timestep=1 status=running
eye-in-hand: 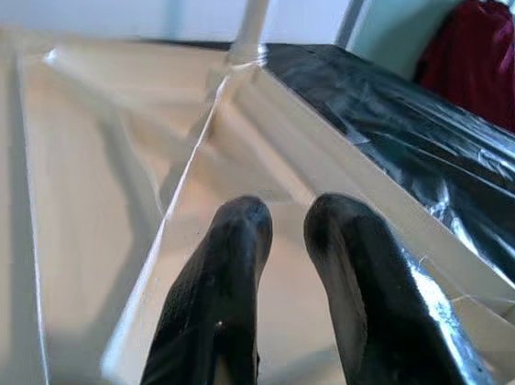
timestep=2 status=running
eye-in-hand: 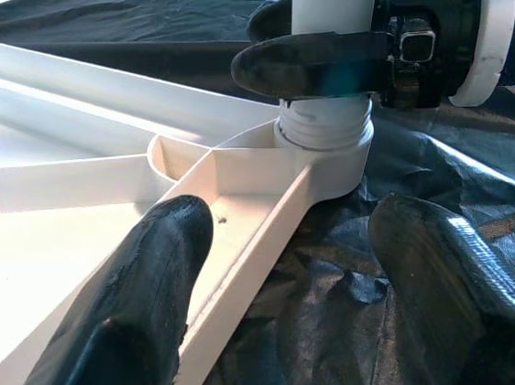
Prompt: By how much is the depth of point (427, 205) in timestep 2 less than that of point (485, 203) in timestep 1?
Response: 38.4 centimetres

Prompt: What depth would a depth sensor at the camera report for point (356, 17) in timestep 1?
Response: 91.4 centimetres

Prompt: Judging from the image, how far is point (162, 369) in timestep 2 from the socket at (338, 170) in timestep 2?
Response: 14.1 centimetres

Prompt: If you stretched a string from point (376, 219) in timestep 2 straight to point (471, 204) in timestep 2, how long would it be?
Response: 12.6 centimetres

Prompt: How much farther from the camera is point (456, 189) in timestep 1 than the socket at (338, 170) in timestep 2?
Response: 28.8 centimetres

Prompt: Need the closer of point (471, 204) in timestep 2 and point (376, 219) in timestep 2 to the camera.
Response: point (376, 219) in timestep 2

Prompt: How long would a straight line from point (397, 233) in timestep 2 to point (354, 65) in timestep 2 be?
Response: 8.3 centimetres

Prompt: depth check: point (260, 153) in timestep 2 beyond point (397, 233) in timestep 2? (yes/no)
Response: yes

